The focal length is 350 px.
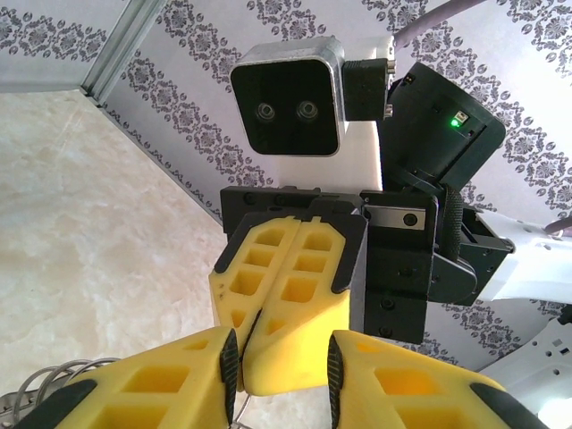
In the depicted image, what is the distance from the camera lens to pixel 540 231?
0.278 m

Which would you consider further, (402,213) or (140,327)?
(140,327)

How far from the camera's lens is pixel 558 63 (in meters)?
0.552

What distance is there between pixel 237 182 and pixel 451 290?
1.798ft

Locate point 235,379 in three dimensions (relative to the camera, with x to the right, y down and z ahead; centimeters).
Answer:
(-1.2, 4.3, 9.3)

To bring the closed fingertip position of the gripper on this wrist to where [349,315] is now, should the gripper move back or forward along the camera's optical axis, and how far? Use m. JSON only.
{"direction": "forward", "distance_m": 0.021}

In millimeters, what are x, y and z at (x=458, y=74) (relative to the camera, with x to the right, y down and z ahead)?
(299, -240, 585)

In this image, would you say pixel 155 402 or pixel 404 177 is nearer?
pixel 155 402

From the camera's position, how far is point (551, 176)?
61.0cm

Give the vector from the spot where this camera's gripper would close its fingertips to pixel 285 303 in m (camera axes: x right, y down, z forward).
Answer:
(0.001, -0.007, 0.016)

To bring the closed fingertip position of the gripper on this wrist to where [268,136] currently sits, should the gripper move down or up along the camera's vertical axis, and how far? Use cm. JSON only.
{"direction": "up", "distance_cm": 6.9}

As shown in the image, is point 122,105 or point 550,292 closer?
point 550,292

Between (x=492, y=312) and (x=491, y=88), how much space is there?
1.421ft

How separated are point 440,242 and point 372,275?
0.089 m

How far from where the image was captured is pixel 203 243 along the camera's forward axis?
594 millimetres

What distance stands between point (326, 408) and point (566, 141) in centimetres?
59.1

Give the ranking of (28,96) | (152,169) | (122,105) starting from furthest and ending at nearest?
(122,105) → (152,169) → (28,96)

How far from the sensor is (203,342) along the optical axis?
82 millimetres

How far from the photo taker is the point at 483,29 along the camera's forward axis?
1.821 ft

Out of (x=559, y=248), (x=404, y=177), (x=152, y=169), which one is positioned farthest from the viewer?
(x=152, y=169)

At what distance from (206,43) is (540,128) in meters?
0.606

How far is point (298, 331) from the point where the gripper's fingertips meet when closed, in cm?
1.0

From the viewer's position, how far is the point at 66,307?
1.178ft

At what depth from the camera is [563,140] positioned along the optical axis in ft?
1.929

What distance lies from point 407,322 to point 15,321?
1.121ft

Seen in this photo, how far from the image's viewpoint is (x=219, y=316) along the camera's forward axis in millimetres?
111

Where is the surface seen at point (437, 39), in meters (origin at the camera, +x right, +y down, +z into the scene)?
(0.259, -0.292, 0.573)
